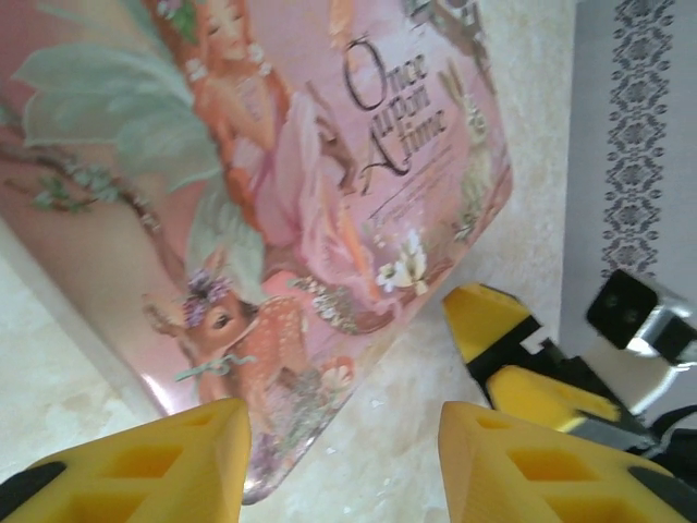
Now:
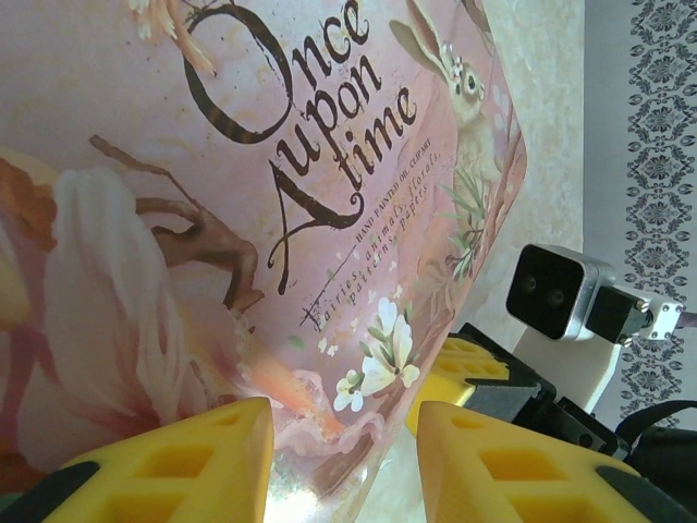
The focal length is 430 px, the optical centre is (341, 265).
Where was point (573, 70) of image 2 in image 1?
[559, 124]
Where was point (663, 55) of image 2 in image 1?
[636, 121]
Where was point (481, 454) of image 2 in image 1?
on the gripper
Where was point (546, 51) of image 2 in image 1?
[536, 104]
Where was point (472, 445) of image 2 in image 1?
on the gripper
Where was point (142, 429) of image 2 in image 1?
on the gripper
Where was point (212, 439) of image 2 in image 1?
on the gripper
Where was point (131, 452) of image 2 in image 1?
on the gripper
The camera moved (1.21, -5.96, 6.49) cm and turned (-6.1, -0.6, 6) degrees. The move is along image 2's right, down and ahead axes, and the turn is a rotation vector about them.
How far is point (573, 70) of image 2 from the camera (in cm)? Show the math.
Same point in image 1: (559, 124)
Lens distortion: small
Without the rotation = (559, 124) rotated by (6.1, 0.6, -6) degrees = (555, 47)
Parallax in y = 47 − 70 = -23 px
Pixels from centre = 47 − 265 = -218 px
Depth = (focal length × move down − pixels from centre × move ahead) ÷ parallax = (430 × (-5.96) − (-218) × 6.49) ÷ (-23) = (-2562.8 − (-1414.82)) ÷ (-23) = -1147.98 ÷ (-23) = 49.9 cm
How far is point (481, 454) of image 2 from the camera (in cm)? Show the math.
Same point in image 1: it moves with the camera, so can't triangulate
Estimated depth ≈ 6.9 cm
